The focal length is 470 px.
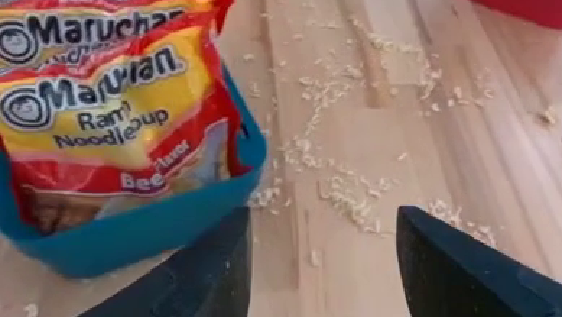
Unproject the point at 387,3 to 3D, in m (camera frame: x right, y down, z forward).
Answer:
(0.101, -0.146, 0.438)

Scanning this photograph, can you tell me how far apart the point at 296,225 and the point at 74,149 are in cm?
13.8

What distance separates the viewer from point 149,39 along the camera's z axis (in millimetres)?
215

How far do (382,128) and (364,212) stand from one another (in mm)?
75

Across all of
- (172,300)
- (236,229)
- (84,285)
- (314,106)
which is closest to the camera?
(172,300)

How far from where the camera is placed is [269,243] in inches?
11.06

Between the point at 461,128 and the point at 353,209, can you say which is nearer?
the point at 353,209

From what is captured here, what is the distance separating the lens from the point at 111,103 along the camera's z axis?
205 millimetres

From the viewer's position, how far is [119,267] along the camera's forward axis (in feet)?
0.84

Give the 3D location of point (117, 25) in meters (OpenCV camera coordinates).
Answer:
(-0.079, -0.065, 0.227)

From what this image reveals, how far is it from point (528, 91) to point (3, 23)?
1.252 feet

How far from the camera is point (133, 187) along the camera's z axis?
0.734 feet

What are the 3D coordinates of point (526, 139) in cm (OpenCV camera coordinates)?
(19.0, -1.5, 36.0)

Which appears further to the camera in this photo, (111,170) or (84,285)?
(84,285)

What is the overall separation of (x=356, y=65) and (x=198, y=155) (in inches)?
7.62

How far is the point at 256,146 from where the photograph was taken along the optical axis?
248 millimetres

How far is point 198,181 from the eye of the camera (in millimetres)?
239

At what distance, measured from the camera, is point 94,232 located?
21.0 centimetres

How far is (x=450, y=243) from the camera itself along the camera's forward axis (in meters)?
0.09

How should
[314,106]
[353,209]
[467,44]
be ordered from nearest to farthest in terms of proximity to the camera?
[353,209] → [314,106] → [467,44]

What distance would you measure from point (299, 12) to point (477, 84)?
0.540 ft

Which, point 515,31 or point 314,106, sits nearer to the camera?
point 314,106
